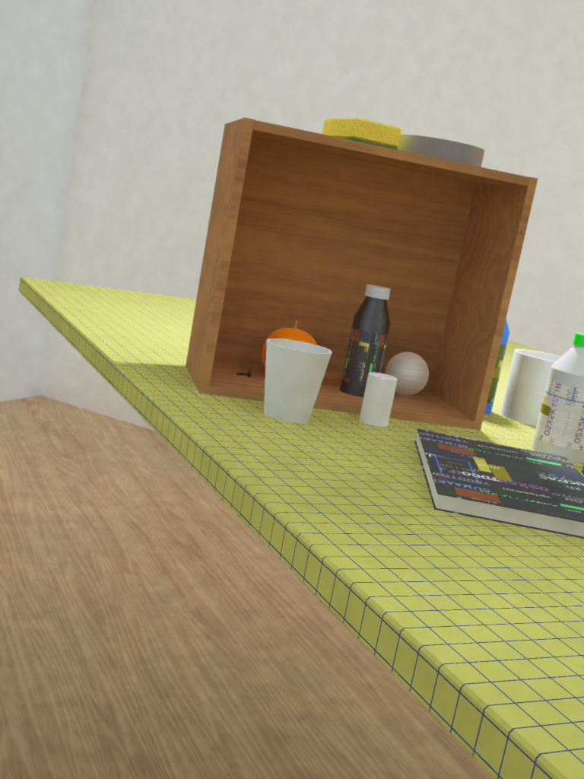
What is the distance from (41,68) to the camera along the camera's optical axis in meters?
3.983

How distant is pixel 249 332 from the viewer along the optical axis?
1.202m

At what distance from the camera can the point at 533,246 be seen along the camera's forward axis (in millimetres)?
3473

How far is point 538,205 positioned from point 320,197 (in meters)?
2.474

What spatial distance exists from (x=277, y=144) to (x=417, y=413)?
1.237 feet

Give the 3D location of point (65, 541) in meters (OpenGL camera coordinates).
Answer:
(-0.690, -0.463, -2.827)

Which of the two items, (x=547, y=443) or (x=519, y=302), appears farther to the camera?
(x=519, y=302)

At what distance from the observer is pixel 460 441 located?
0.981 metres

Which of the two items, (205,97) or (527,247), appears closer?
(527,247)

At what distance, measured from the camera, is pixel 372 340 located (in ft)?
3.722

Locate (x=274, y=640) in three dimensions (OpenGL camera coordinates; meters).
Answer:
(-0.045, -0.660, -2.435)

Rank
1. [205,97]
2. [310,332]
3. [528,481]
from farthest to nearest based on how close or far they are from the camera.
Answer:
[205,97] > [310,332] > [528,481]

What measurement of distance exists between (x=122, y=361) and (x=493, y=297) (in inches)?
18.12

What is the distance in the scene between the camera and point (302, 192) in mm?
1175

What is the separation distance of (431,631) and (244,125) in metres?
0.634

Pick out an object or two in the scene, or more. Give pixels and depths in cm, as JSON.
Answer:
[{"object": "cup", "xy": [293, 378], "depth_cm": 97.4}]

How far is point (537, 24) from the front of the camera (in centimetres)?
338.9

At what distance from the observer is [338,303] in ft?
3.995
